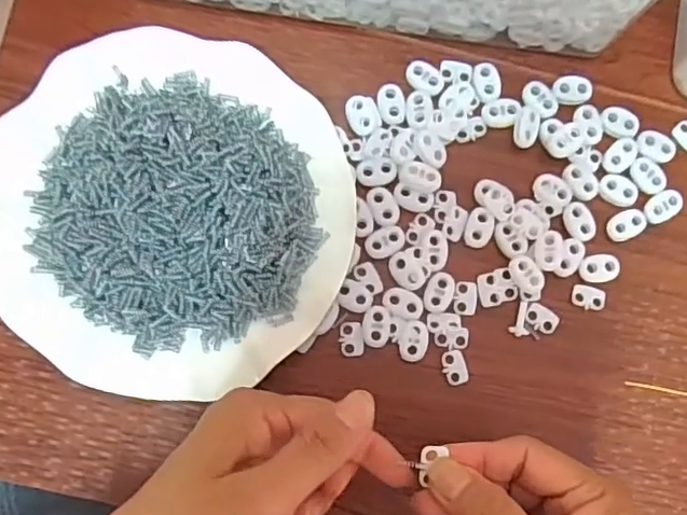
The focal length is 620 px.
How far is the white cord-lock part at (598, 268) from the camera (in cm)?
34.5
